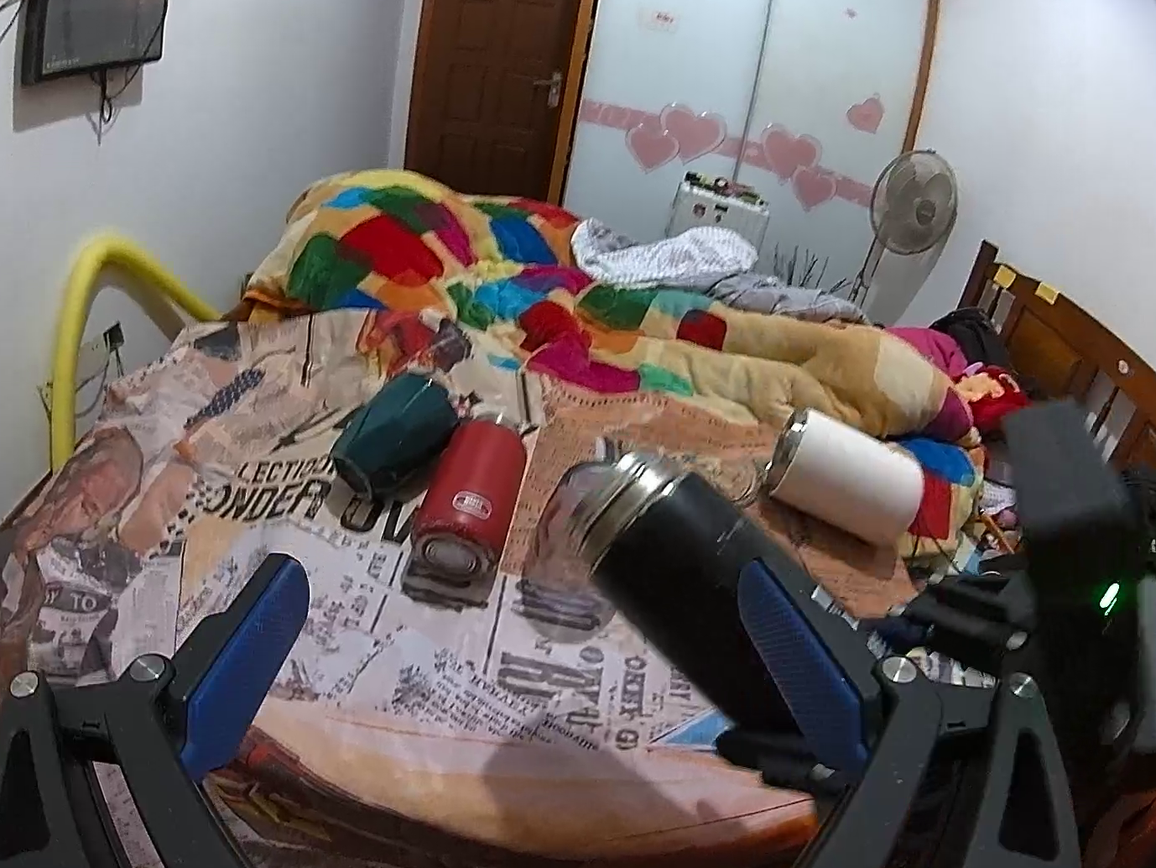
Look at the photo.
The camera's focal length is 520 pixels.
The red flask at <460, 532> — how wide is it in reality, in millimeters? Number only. 56
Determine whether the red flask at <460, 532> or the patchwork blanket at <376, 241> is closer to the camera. red flask
